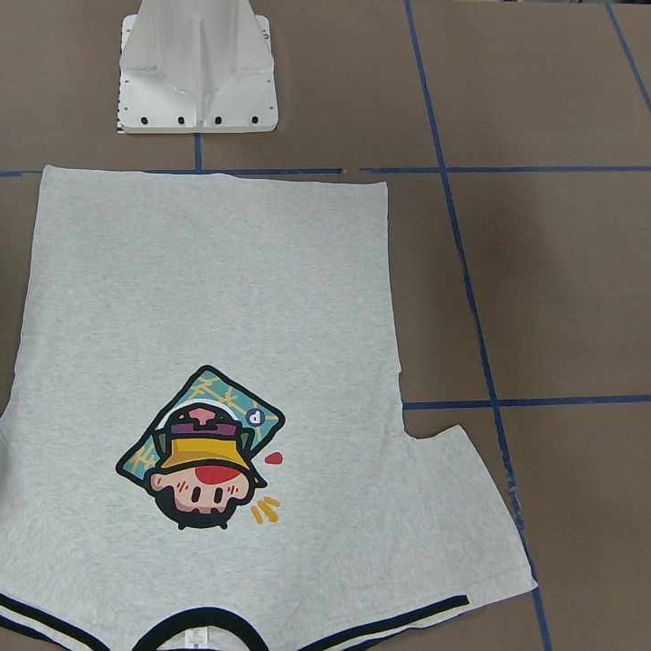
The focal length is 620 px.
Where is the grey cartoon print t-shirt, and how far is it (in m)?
(202, 440), 0.815 m
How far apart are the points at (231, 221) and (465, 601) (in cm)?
60.8
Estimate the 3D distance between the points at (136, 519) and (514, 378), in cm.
55.1
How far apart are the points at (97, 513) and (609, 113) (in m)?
1.07
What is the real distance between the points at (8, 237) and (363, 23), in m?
0.75
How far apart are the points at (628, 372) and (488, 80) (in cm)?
56.9
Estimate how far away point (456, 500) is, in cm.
79.7
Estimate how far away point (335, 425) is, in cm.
83.3
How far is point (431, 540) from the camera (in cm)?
77.6
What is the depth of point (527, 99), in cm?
110.2
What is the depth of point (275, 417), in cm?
82.5
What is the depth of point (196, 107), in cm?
101.1
